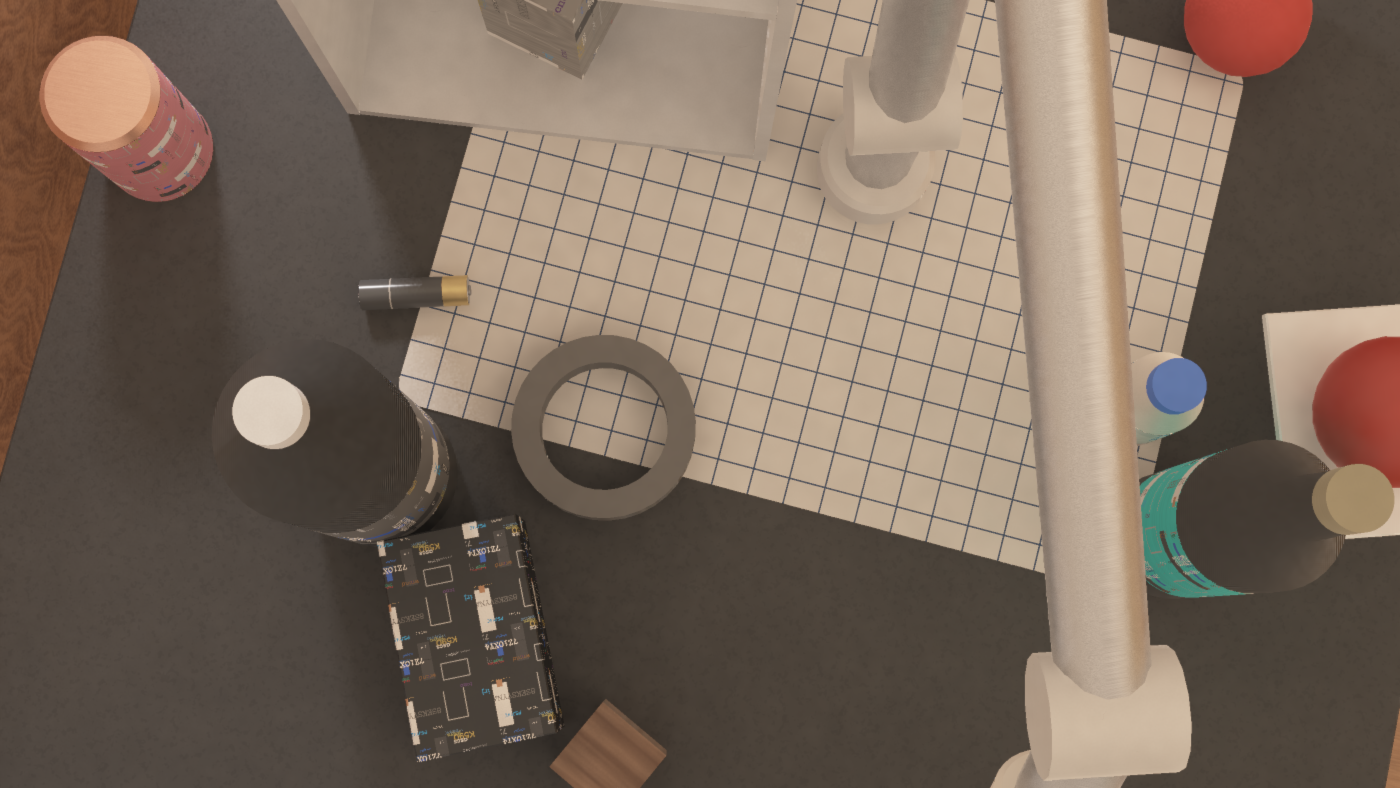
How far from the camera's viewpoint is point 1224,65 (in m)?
1.070

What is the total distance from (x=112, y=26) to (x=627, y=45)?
472mm

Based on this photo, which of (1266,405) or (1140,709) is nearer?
(1140,709)

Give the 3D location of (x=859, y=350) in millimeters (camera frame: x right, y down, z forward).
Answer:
(97, -26, 1083)

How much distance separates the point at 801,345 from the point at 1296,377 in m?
0.288

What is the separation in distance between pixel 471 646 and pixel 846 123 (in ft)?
1.165

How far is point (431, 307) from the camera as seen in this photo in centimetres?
108.3

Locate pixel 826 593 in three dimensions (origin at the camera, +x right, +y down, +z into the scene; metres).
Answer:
(0.076, 0.119, 1.064)

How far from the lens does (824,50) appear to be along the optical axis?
43.61 inches

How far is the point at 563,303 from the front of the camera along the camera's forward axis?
3.557ft

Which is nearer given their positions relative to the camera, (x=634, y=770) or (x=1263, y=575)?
(x=1263, y=575)

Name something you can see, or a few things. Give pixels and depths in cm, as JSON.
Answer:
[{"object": "bottle", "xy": [1254, 519], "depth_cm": 84.8}, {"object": "battery", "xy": [414, 292], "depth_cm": 106.5}]

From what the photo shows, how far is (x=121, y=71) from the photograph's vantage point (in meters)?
0.975

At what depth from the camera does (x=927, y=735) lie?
3.459ft

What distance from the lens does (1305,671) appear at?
1063 mm

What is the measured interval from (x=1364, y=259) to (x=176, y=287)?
2.392 ft

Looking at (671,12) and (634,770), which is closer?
(634,770)

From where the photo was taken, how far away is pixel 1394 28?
111.6cm
